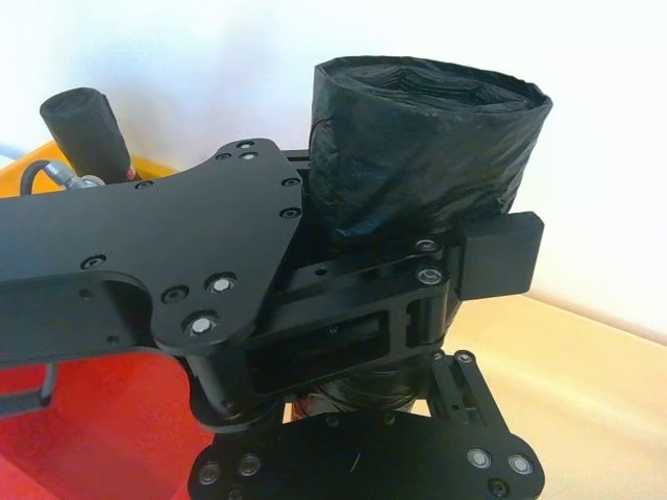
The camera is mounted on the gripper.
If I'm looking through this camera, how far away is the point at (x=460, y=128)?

84 mm

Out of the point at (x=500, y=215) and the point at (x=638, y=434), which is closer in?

The point at (x=500, y=215)

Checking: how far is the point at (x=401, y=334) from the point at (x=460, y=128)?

48 mm

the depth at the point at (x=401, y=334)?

97 mm

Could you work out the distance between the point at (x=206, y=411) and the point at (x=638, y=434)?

348 mm

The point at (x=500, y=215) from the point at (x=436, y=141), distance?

34 mm

